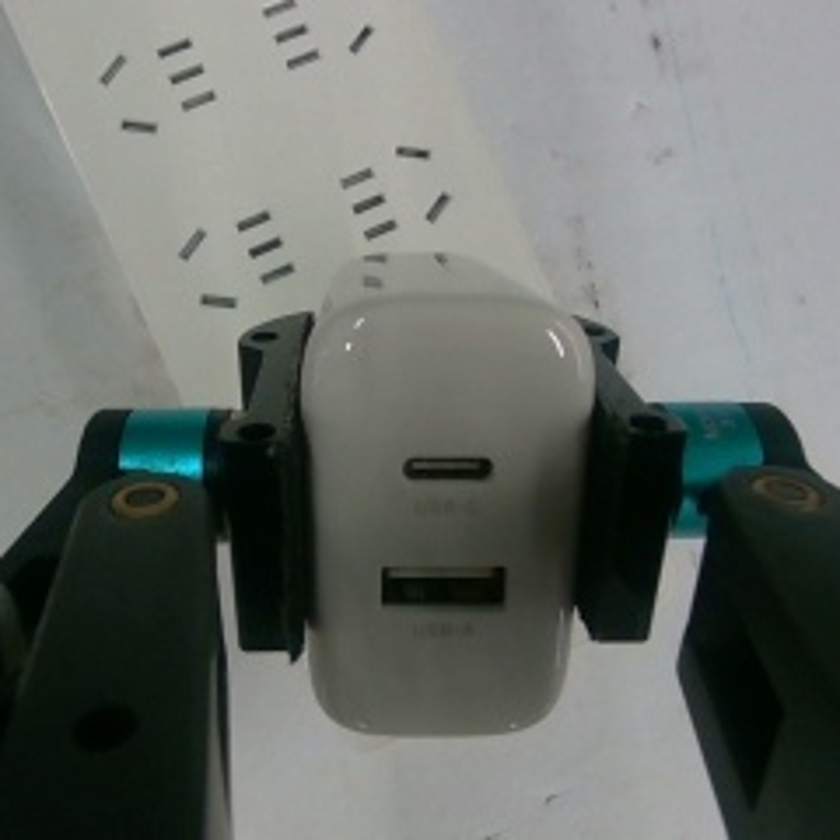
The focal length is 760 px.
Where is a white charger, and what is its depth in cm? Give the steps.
Position in the image: (446, 397)
Edges: (313, 495), (579, 495)
Span in the image = 579 − 313 = 266 px
Real span ≈ 3.2 cm
Distance from the camera = focal length × real span ÷ span in the image = 760 × 3.2 ÷ 266 = 9.1 cm
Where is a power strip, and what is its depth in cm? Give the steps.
Position in the image: (271, 131)
Edges: (107, 225), (448, 71)
Span in the image = √((448 − 107)² + (225 − 71)²) = 374 px
Real span ≈ 8.5 cm
Distance from the camera = focal length × real span ÷ span in the image = 760 × 8.5 ÷ 374 = 17.3 cm
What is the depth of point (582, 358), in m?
0.088
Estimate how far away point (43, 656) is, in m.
0.056
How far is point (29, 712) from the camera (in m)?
0.052
